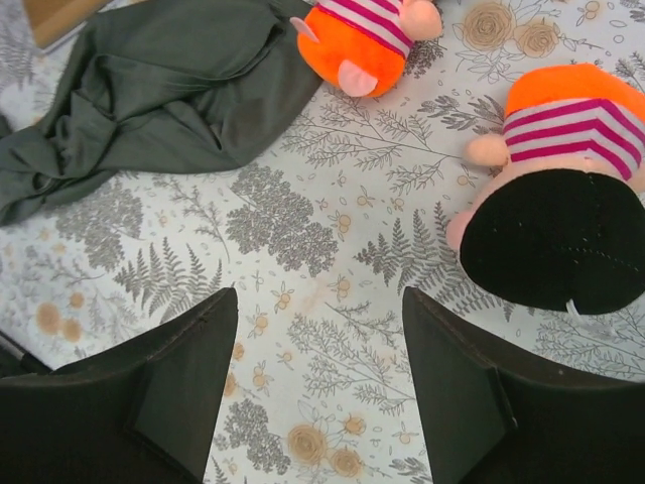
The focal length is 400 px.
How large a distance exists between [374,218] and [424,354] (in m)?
0.248

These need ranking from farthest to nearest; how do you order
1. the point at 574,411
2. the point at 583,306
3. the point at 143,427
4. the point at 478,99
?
the point at 478,99 > the point at 583,306 > the point at 143,427 > the point at 574,411

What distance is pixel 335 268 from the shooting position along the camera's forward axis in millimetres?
372

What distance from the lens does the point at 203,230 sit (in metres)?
0.414

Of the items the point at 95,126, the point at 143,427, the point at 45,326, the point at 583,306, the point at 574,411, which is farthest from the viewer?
the point at 45,326

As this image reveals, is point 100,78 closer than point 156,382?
No

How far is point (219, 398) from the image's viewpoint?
0.124m

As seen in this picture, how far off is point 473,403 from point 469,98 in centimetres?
30.8

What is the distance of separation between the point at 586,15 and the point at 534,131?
0.428 ft

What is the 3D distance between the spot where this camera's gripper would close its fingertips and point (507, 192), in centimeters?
17.3

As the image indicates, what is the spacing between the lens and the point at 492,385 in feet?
0.232

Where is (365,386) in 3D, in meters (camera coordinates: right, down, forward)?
(0.039, 0.130, 0.368)

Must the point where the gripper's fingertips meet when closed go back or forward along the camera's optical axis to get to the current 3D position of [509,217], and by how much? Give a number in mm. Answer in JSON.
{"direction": "forward", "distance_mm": 103}

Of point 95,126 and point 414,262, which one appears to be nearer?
point 414,262

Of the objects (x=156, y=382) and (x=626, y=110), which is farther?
(x=626, y=110)

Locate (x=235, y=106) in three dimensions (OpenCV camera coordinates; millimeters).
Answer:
(-84, -134, 379)

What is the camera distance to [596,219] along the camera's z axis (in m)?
0.226

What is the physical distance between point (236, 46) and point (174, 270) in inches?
9.30

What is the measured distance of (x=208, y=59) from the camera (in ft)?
1.262

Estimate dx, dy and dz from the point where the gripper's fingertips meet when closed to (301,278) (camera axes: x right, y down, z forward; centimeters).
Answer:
(-1.9, 1.2, 23.3)

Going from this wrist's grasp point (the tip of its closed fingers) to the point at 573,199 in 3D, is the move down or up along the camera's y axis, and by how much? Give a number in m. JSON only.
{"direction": "up", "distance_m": 0.047}

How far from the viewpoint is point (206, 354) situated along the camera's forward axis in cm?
11.0

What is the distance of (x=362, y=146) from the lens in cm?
35.9

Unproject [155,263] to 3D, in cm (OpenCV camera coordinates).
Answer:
(-18.4, 1.9, 43.5)

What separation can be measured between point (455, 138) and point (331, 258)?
0.151m

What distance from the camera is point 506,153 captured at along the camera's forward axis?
273 millimetres
